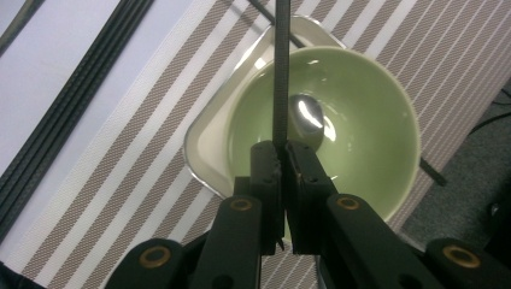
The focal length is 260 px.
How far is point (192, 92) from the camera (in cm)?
21.2
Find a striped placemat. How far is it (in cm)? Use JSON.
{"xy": [130, 198], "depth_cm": 21.3}
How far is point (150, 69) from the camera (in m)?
0.208
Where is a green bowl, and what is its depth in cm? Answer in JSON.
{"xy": [368, 153], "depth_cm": 19.9}
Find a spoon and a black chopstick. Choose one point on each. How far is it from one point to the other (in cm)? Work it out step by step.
Spoon: pixel (305, 125), depth: about 19.1 cm
Black chopstick: pixel (23, 175), depth: about 20.3 cm
Difference across the image: about 22.1 cm
Depth difference = 20.3 - 19.1 = 1.2 cm
Total distance = sqrt(difference across the image^2 + depth difference^2) = sqrt(22.1^2 + 1.2^2) = 22.1 cm
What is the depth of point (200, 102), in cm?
21.4
